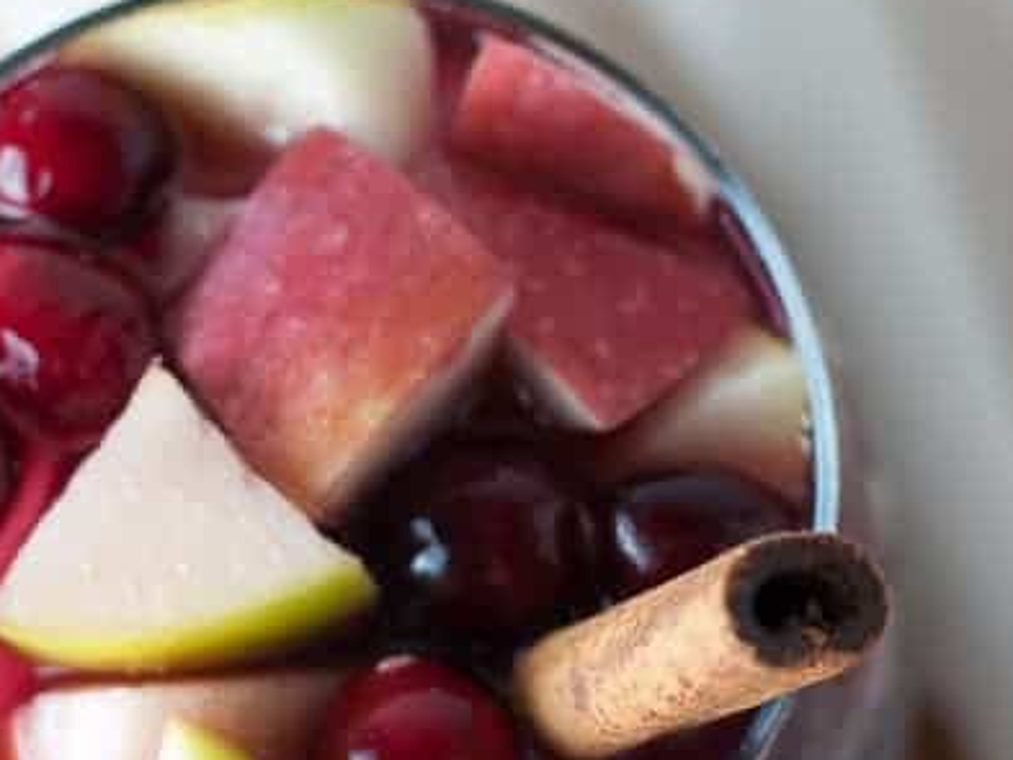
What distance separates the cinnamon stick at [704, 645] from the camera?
26.1cm
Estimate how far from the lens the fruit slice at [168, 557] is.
29.5cm
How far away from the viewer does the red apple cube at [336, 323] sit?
30.1cm
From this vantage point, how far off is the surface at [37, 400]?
30.4cm
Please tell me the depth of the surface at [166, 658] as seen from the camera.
29.6cm
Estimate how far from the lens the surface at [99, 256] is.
31.0cm
